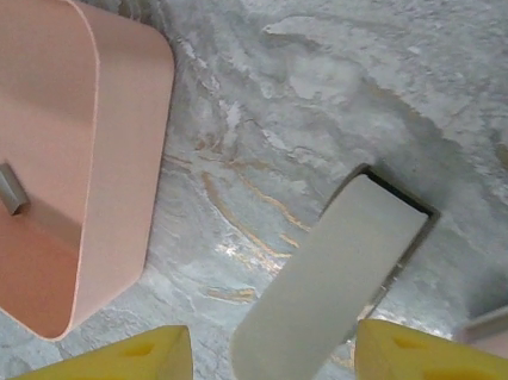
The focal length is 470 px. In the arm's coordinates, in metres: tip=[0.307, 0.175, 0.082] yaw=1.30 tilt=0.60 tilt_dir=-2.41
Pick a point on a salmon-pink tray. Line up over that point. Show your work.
Salmon-pink tray: pixel (124, 156)
Going straight down, the gripper lands at: (324, 299)
Offset right in the picture ≈ -0.083 m
Offset up in the picture ≈ 0.031 m
Picture right, in the arm's axes = (cos(yaw), sin(yaw)) = (cos(1.30), sin(1.30)) = (0.267, 0.964)
Picture up, in the arm's axes = (-sin(yaw), cos(yaw)) = (-0.964, 0.267)
Move = offset right × picture right + offset up × picture up = -0.083 × (0.267, 0.964) + 0.031 × (-0.964, 0.267) = (-0.052, -0.072) m
New position = tip + move = (0.307, 0.175) + (-0.052, -0.072) = (0.255, 0.103) m
Distance to move = √((-0.052)² + (-0.072)²) = 0.089 m
Lined up before the move (within 0.02 m)? 0.089 ≥ 0.02, so no
